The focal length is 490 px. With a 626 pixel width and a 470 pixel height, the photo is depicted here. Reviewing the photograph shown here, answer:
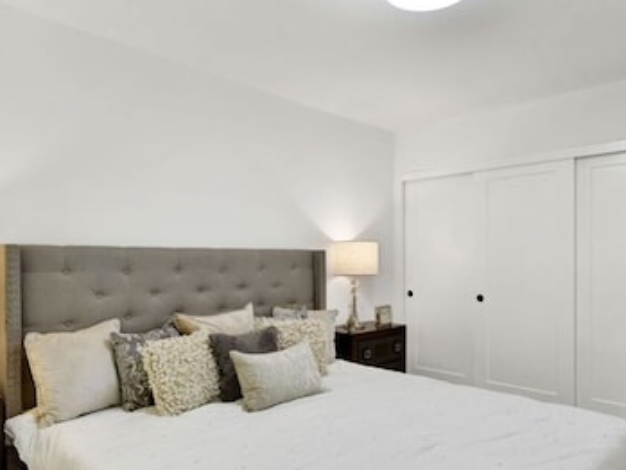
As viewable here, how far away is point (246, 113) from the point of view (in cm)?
350

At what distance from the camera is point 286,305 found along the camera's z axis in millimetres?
3493

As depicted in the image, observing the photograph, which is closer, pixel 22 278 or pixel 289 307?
pixel 22 278

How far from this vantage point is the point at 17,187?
101 inches

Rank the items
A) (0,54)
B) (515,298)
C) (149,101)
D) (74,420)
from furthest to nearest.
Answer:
1. (515,298)
2. (149,101)
3. (0,54)
4. (74,420)

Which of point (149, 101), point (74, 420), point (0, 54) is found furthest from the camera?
point (149, 101)

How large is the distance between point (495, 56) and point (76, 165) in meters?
2.48

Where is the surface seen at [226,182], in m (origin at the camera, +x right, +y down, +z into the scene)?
(-0.56, -0.34, 3.37)

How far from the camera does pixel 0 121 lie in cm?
253

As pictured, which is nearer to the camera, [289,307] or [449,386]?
[449,386]

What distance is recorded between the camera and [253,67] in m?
3.19

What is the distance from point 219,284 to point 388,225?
6.50ft

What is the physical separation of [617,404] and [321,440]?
8.65 ft

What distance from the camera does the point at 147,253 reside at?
2.85m

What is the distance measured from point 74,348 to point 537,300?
125 inches

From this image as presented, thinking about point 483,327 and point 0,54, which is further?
point 483,327

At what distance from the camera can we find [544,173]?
3687 mm

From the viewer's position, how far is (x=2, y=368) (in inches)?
93.2

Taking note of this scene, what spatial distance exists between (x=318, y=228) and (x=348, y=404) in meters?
1.92

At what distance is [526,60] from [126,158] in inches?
97.3

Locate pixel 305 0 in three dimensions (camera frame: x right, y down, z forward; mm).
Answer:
(-21, -1095, 2398)

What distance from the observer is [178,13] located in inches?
101

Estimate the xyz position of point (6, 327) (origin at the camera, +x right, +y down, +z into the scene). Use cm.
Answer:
(-140, 44, 234)
